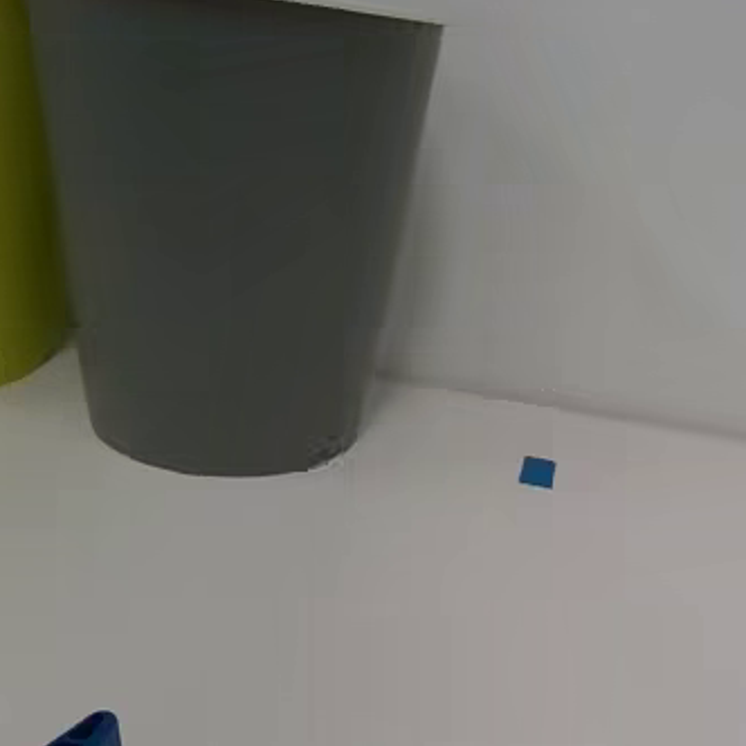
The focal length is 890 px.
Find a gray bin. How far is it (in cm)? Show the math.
Position in the image: (232, 219)
Opposite edges: (62, 208), (392, 261)
Size in pixels = √((392 - 62)² + (261 - 208)²) = 334 px
Physical size ≈ 16.1 cm
Depth = focal length · physical size / size in pixels = 890 · 16.1 / 334 = 42.9 cm
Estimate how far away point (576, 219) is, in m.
0.558
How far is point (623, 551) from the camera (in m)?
0.454
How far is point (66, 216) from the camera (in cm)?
41.6
